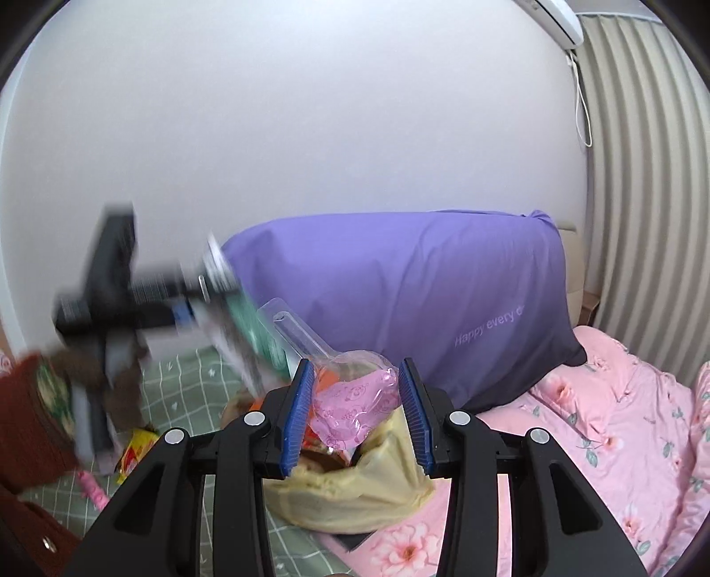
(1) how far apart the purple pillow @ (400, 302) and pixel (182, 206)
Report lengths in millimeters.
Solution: 445 millimeters
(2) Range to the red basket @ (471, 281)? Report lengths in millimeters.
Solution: I don't see a red basket.
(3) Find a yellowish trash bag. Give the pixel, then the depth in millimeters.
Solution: (355, 497), 224 millimeters
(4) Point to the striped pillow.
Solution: I can't find the striped pillow in this picture.
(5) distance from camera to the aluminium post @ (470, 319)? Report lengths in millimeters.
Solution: I can't see the aluminium post here.
